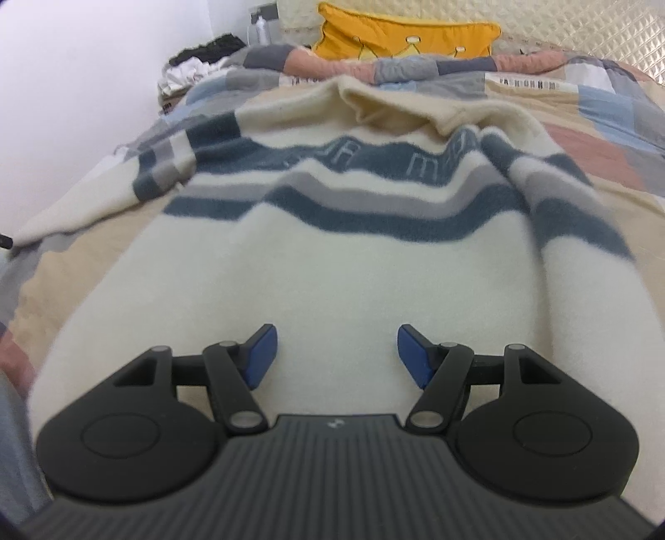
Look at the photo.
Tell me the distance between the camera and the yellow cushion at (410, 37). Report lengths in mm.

Approximately 824 mm

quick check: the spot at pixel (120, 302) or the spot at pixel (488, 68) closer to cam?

The spot at pixel (120, 302)

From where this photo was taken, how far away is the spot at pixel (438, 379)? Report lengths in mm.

Approximately 72 mm

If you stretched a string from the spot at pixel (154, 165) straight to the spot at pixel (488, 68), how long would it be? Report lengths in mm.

Approximately 789 mm

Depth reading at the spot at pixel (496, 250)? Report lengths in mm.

Approximately 186 mm

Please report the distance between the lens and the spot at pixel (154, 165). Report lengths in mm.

Approximately 418 mm

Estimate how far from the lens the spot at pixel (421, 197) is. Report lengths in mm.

Approximately 274 mm

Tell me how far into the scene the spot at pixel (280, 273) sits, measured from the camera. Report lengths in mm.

Approximately 216 mm

